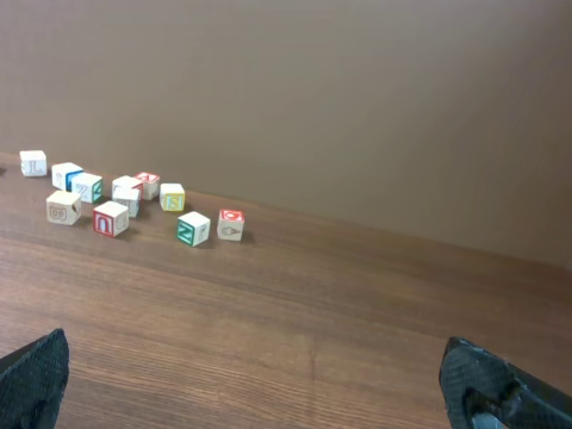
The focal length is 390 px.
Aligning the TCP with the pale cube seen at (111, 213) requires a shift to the left.
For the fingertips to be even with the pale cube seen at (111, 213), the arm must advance 33.8 centimeters.
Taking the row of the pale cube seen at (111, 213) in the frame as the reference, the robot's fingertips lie below it.
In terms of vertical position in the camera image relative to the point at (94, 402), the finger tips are further up.
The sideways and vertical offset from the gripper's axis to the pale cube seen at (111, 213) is 17.0 centimeters to the left and 11.7 centimeters down.
